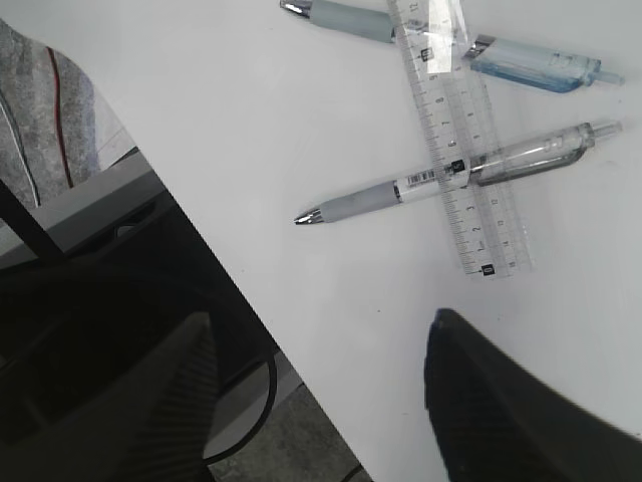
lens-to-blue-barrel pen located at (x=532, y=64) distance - 20.6 centimetres
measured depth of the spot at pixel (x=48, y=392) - 42.3 centimetres
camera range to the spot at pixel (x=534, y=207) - 22.7 centimetres
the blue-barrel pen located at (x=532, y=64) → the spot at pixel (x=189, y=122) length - 16.7 centimetres
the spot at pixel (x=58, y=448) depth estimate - 6.7 centimetres
